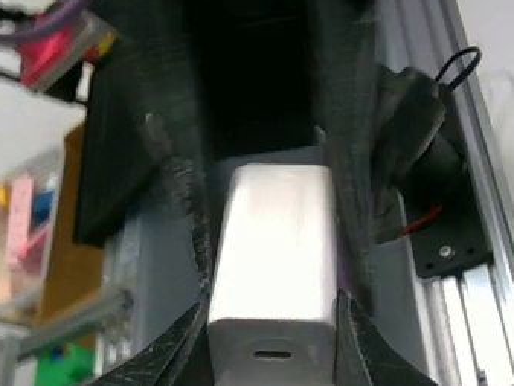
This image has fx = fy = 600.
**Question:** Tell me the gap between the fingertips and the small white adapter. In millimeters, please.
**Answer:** 15 mm

